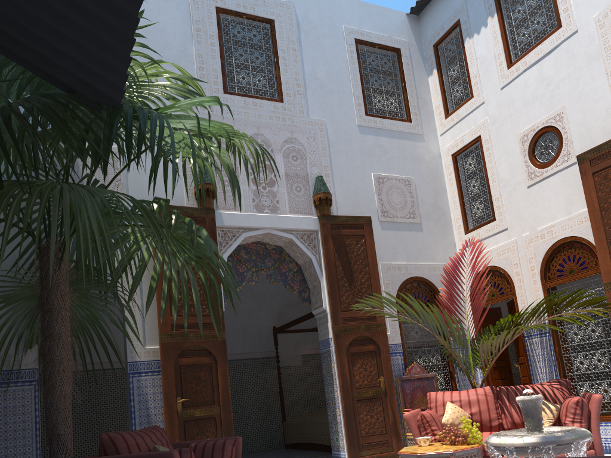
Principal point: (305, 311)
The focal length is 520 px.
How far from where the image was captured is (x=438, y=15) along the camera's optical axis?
6.18 metres

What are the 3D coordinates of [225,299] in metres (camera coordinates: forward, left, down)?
(5.01, 0.76, -0.12)

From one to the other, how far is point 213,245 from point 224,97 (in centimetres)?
257

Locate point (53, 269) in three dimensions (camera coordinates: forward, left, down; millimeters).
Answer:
(2982, 1435, -238)

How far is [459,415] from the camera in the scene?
400 cm

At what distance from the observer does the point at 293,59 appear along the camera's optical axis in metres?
5.56

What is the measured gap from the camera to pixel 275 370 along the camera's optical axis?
305 inches

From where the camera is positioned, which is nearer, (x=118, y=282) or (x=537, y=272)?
(x=118, y=282)

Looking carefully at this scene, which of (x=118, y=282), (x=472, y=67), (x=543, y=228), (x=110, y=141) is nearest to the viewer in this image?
(x=110, y=141)

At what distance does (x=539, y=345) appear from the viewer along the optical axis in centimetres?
502

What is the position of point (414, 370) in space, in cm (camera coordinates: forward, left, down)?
(532, -112, 60)

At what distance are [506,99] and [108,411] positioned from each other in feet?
19.3

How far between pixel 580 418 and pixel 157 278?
3.08 m

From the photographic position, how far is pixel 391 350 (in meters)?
5.36

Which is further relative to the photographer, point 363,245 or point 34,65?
point 363,245

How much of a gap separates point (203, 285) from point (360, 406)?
6.90 feet

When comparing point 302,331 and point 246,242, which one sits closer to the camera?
point 246,242

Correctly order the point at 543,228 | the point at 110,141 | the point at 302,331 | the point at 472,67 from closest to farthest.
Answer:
the point at 110,141, the point at 543,228, the point at 472,67, the point at 302,331

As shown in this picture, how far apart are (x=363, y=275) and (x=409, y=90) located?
8.27 feet

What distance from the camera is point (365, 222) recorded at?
5.40 metres

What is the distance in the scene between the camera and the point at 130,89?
3.25m

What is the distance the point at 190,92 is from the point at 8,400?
2.57 m

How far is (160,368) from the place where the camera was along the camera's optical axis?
4.35 metres
